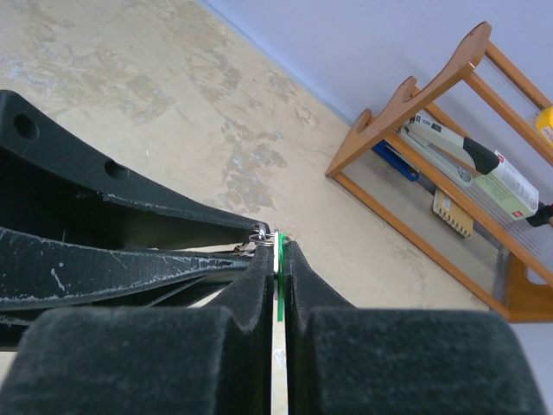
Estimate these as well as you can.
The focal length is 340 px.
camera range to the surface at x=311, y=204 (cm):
58.7
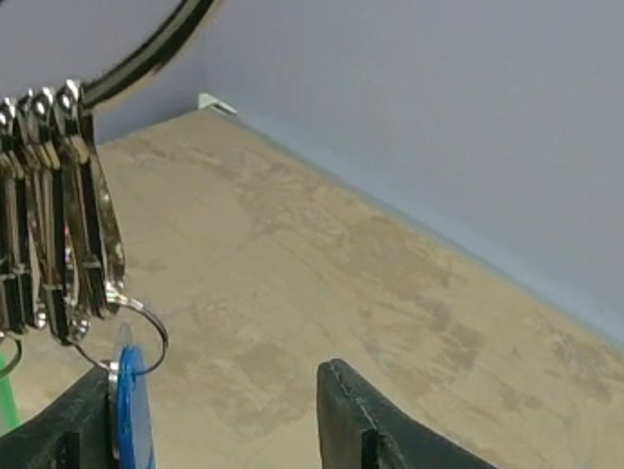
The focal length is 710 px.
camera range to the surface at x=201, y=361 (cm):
52.7
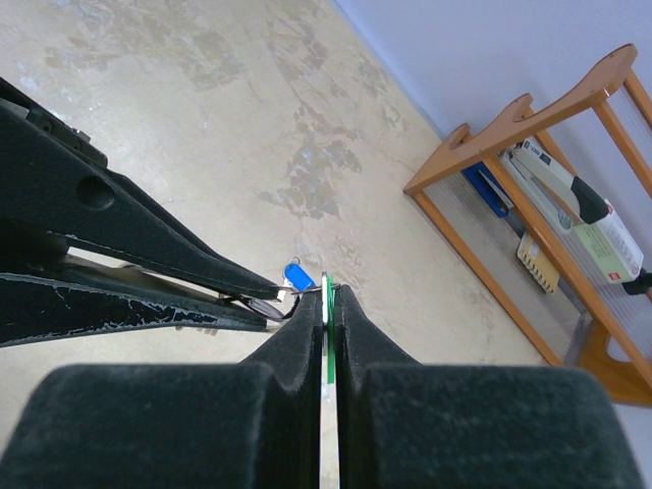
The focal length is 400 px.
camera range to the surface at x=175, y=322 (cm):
12.3
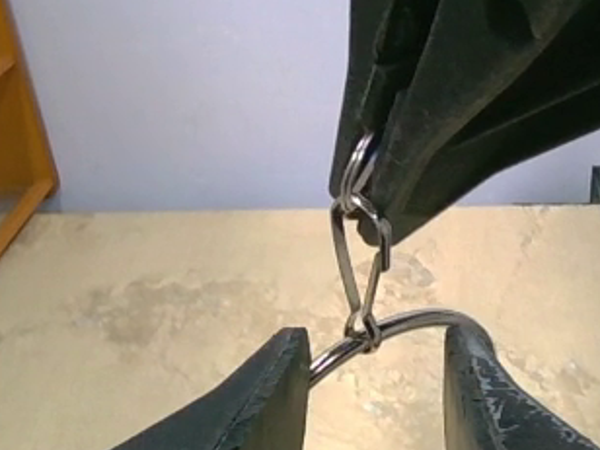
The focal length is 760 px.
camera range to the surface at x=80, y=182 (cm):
83.3
